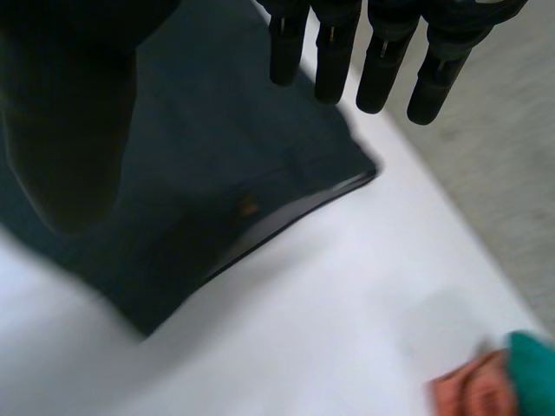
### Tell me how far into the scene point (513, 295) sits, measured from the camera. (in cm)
61.0 cm

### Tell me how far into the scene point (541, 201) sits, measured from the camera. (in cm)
56.0 cm

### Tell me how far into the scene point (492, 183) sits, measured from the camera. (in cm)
60.0 cm

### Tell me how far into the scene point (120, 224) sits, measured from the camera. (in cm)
24.1 cm

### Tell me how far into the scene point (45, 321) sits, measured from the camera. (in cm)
18.7 cm

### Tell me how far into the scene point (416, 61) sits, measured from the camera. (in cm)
64.1 cm

